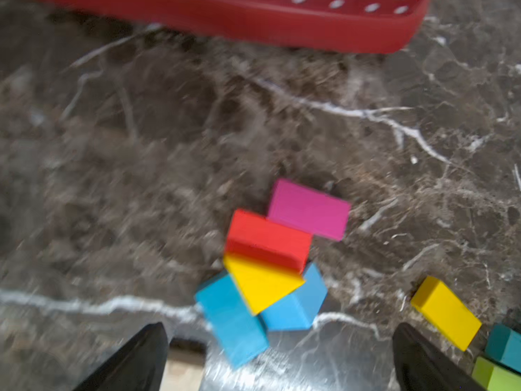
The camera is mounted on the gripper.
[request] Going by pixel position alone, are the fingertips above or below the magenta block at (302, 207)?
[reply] below
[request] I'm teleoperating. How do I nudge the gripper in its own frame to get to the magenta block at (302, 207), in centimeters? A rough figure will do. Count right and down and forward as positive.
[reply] [2, -1, 9]
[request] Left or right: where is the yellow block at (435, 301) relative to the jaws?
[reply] right
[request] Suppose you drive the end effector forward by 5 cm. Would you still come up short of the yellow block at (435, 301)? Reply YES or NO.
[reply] YES
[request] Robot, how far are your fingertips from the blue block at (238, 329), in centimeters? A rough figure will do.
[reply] 8
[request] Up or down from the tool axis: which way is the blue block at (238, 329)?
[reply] down
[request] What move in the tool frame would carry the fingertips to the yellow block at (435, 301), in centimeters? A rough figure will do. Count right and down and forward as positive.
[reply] [13, 7, 8]
